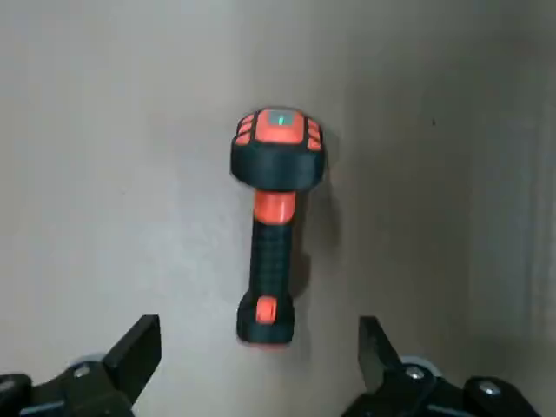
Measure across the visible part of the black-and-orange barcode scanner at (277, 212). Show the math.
Actual size: about 19.1 cm
Endpoints: (277, 108), (277, 344)
Size in the image = 344 - 108 = 236 px
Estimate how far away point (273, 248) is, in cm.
25.6
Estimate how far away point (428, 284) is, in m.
0.33
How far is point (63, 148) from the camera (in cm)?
31.4
